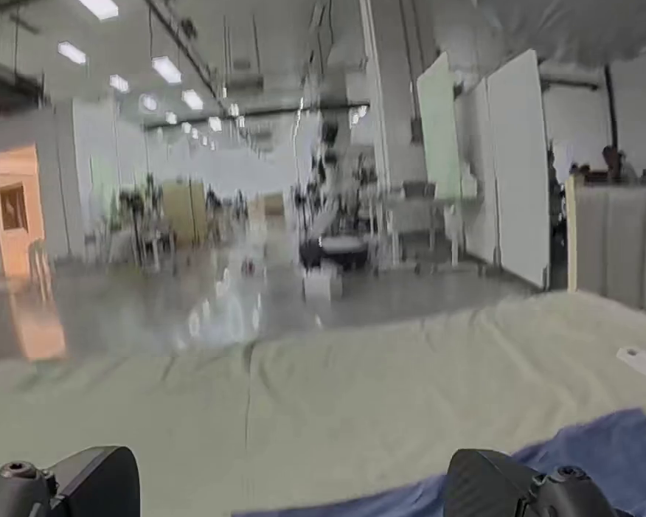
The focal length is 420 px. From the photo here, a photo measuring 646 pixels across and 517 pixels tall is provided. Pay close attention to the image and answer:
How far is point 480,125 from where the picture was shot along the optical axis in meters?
3.81

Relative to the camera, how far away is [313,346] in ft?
3.54

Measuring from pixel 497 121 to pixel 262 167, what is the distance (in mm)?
5355

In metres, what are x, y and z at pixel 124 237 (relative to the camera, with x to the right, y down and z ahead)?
(-3.161, -0.339, 6.192)

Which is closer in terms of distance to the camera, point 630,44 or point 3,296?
point 630,44

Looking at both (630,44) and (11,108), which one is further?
(11,108)

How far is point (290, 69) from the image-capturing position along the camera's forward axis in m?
8.17

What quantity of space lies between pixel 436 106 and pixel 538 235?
2.13 metres

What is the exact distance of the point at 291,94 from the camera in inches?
325.05

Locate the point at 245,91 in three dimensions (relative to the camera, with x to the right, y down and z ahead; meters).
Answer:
(-1.556, -3.441, 8.062)

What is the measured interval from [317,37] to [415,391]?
8.23 metres

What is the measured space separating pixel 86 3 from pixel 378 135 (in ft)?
14.79

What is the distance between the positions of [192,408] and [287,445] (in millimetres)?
246

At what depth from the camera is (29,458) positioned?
1.869 ft

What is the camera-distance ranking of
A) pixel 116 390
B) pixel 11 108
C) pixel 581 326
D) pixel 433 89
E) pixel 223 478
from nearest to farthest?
pixel 223 478
pixel 116 390
pixel 581 326
pixel 433 89
pixel 11 108

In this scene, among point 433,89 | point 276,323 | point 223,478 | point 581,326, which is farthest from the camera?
point 433,89

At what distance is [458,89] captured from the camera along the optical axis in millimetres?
4358

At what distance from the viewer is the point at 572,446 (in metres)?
0.50

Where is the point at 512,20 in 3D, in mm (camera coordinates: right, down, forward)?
(675, -832, 1233)

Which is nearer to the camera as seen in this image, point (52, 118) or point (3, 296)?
point (3, 296)

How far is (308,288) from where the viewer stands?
11.794 feet

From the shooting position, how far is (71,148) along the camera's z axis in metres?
6.26

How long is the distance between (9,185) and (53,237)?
1354mm
